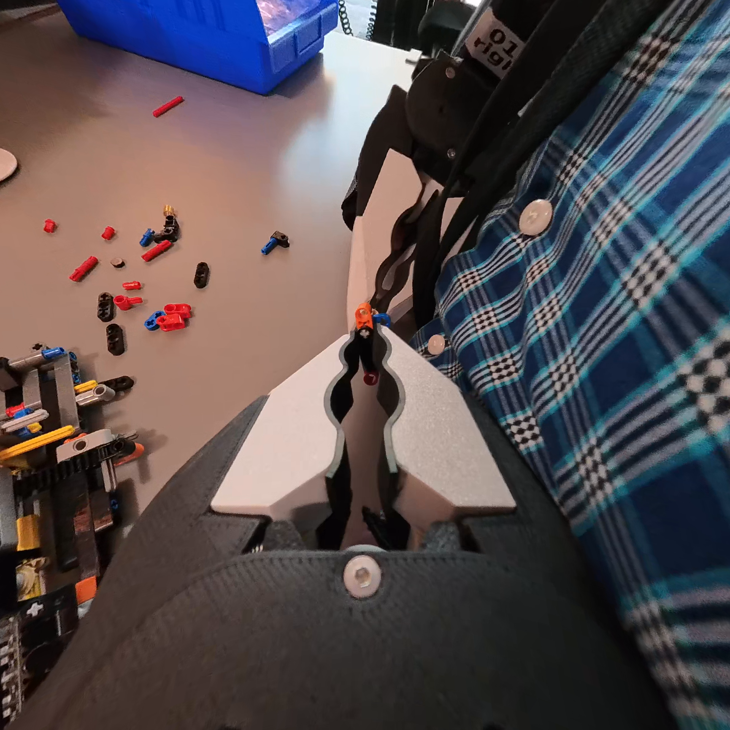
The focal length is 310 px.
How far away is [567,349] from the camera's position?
69 mm

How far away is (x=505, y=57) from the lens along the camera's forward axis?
0.496 ft

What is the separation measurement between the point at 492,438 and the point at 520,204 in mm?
81

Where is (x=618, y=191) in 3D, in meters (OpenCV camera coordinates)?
(0.054, -0.037, 0.065)

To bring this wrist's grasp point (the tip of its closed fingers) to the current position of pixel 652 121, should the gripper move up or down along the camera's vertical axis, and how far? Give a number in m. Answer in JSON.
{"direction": "up", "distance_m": 0.033}

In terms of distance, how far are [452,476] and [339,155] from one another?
37.7cm

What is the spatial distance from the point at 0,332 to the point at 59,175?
6.58 inches

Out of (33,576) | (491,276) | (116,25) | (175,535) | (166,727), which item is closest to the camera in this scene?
(166,727)

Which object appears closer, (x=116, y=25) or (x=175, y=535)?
(x=175, y=535)

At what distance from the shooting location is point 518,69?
0.131 m

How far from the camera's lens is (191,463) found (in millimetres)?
73

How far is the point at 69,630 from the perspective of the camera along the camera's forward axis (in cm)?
11.5

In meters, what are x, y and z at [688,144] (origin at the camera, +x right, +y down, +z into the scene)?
(0.056, -0.038, 0.053)

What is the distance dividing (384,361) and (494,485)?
54 millimetres

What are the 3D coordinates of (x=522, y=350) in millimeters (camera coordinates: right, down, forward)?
(44, -4, 86)

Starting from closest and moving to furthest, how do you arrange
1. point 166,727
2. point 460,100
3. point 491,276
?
point 166,727 < point 491,276 < point 460,100

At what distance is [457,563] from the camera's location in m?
0.051

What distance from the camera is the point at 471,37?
6.03 inches

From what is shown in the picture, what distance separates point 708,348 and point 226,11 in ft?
1.620

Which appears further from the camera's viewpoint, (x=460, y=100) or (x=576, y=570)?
(x=460, y=100)

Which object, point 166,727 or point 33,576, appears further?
point 33,576

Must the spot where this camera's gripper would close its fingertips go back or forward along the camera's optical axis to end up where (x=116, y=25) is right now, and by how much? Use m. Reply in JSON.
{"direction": "forward", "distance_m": 0.214}

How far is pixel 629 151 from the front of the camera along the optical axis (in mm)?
65

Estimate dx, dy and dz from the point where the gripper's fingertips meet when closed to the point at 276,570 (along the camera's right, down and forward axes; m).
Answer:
(-0.015, 0.049, -0.102)

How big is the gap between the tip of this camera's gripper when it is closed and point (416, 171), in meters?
0.107

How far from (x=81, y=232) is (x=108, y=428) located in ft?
0.570

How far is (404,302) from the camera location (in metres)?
0.173
